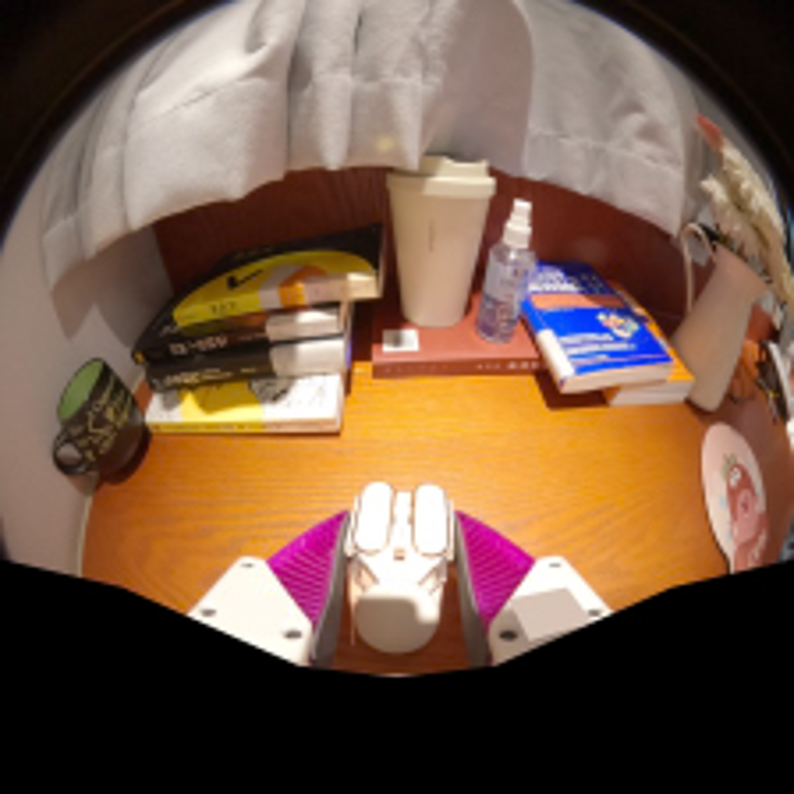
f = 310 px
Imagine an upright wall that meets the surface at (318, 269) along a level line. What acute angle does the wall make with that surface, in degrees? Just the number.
87
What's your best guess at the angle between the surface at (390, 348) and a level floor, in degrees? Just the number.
5
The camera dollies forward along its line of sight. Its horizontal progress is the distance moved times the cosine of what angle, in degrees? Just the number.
48
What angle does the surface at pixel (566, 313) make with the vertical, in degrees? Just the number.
83
